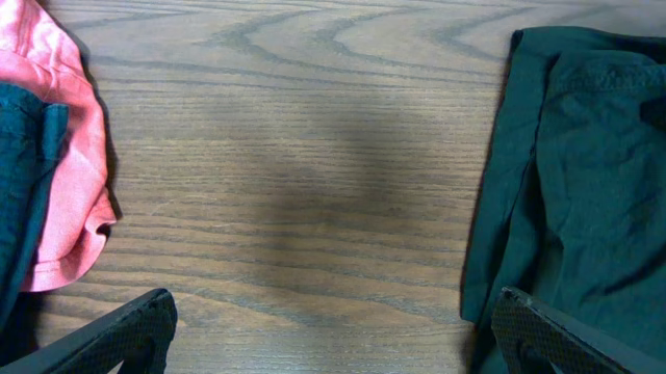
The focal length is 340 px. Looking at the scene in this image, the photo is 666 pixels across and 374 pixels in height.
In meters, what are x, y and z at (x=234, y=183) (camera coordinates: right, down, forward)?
(-0.078, -0.003, 0.260)

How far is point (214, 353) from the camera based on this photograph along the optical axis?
21.4 cm

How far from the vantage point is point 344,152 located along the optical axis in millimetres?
270

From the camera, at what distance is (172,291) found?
22.9 centimetres

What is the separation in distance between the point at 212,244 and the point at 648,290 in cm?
29.9

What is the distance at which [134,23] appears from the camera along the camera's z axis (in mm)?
328

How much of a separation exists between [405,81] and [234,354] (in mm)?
250

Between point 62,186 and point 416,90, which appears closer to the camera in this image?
point 62,186

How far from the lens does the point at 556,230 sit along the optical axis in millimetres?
239

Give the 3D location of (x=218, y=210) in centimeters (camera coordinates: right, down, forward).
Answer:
(-8.8, 1.7, 25.1)

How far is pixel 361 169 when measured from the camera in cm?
26.4

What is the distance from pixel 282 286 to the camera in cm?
23.0

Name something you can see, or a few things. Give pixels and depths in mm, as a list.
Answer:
- navy garment [16, 176]: 213 mm
- dark garment [593, 176]: 255 mm
- red T-shirt [85, 151]: 251 mm

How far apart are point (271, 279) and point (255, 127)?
125 millimetres

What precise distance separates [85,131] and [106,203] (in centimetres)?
6.4

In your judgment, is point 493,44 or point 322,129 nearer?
point 322,129

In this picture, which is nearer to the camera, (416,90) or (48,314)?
(48,314)

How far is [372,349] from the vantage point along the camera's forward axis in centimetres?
21.4
